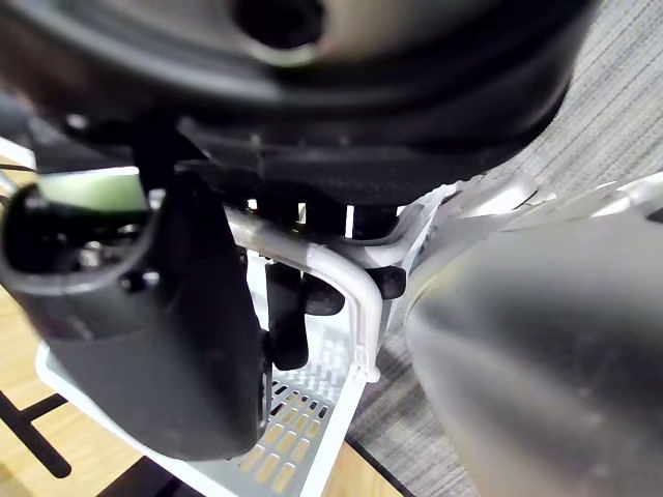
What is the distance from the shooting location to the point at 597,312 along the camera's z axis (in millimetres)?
125

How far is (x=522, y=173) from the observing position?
23.18 inches

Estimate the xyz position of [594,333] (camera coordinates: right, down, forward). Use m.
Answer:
(0.099, 0.031, 0.120)

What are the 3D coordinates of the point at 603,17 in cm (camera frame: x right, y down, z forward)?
(44.8, -39.8, 51.0)

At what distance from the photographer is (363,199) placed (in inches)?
2.76

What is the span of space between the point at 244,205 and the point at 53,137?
0.040 meters

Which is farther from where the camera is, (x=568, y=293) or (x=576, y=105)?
(x=576, y=105)

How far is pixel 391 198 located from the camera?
0.230 ft

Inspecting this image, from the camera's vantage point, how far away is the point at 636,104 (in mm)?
521

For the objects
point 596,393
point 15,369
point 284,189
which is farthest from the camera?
point 15,369

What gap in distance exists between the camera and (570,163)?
56.5 cm

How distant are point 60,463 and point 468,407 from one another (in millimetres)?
368

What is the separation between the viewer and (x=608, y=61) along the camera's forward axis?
52.1 cm

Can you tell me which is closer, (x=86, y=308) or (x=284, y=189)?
(x=86, y=308)

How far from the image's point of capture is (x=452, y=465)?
0.666 metres

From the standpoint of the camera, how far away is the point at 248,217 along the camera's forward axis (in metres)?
0.080

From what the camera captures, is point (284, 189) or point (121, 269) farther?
point (284, 189)

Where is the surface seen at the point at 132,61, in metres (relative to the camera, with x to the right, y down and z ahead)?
(-0.025, -0.023, 0.038)

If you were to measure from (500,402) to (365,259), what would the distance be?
0.284 feet

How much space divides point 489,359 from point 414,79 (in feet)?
0.450

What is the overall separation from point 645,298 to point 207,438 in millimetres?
151

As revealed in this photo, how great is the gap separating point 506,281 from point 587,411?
0.252ft

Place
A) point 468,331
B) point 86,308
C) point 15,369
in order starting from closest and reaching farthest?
point 86,308 < point 468,331 < point 15,369
